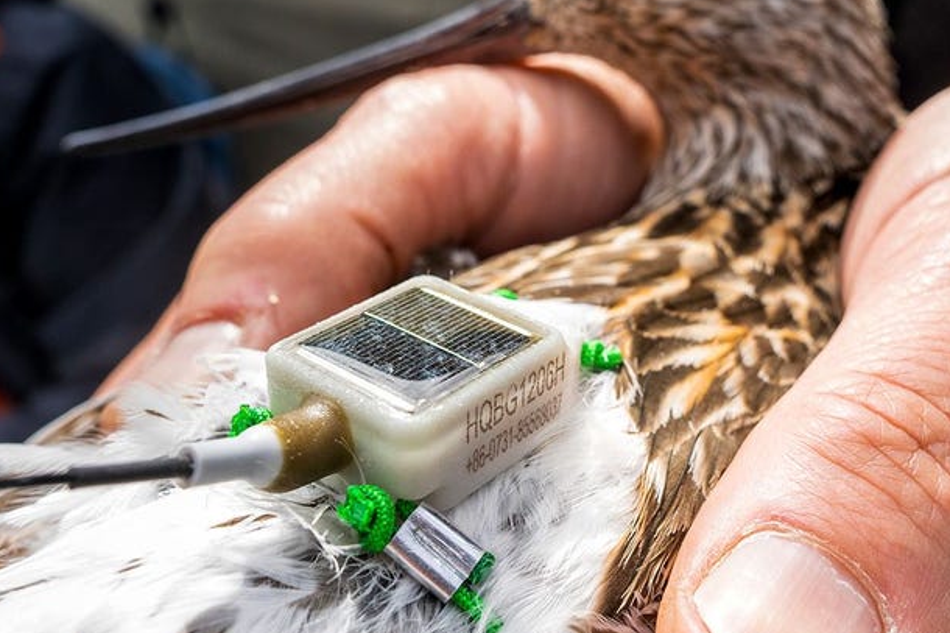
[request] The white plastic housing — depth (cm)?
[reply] About 11.3 centimeters
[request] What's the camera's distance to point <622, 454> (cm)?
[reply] About 13.0 centimeters
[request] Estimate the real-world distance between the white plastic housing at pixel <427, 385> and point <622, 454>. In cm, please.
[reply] About 2.5 centimeters
